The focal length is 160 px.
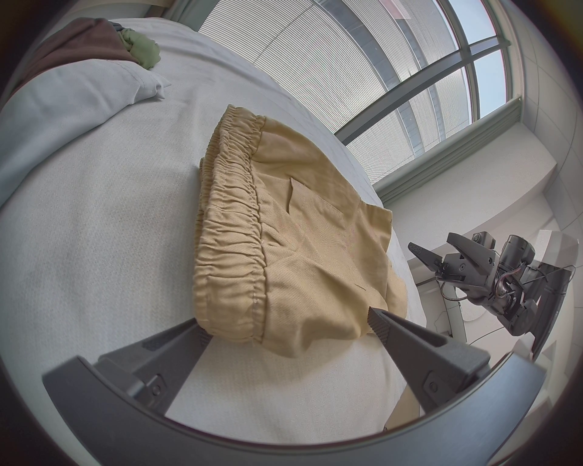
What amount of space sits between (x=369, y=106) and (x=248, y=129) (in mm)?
1509

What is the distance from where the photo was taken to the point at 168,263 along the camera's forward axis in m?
0.083

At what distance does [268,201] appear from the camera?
0.331 ft

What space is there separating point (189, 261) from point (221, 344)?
5.8cm

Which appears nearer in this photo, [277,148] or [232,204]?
[232,204]

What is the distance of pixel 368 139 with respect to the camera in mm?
1189

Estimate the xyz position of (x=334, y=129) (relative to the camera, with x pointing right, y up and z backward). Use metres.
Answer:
(0.376, 0.910, -1.194)

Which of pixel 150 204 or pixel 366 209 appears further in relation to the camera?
pixel 366 209

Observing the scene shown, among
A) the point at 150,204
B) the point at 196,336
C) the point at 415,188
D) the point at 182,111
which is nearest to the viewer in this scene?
the point at 196,336

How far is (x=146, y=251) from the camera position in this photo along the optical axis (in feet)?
0.248

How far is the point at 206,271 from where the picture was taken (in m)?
0.061

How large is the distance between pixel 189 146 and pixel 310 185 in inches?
5.54

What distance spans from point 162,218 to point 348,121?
1529 mm

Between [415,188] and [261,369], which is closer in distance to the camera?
[261,369]

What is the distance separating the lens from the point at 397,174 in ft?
4.660

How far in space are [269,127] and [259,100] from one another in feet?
1.028

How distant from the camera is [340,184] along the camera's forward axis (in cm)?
21.9

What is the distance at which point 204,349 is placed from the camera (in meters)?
0.067

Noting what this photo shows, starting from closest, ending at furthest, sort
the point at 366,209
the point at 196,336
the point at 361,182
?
the point at 196,336
the point at 366,209
the point at 361,182

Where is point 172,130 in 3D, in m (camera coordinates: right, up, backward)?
(-0.123, 0.106, -0.119)

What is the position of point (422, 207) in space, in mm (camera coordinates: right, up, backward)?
(1529, 309, -1483)

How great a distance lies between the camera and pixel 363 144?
123.3 cm

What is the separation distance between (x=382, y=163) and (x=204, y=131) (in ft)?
5.698
